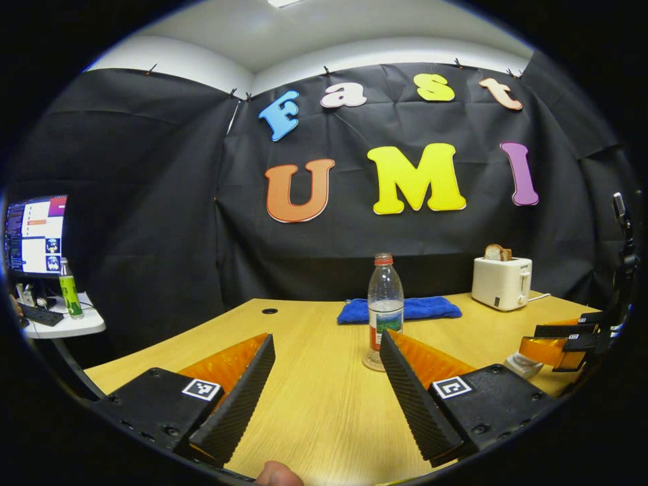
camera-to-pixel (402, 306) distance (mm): 314
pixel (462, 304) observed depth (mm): 539
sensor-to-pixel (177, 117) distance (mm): 677
